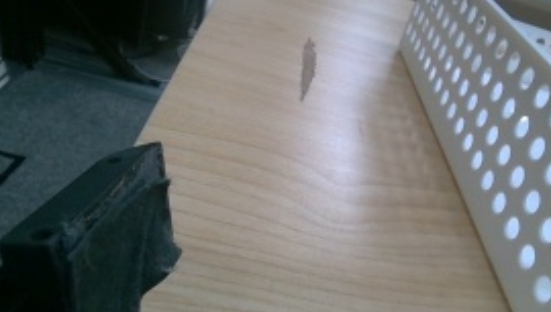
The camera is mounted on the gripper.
The surface at 347,306 lies at a distance from the surface at 460,227 of about 3.2 in.
Comparing the surface at 113,233 with the surface at 125,135, the object at greater depth is the surface at 125,135.
Given the surface at 219,100 and the surface at 347,306, the farther one from the lens is the surface at 219,100.
The surface at 239,43 sits deeper in the scene than the surface at 460,227, by 3.6 in.
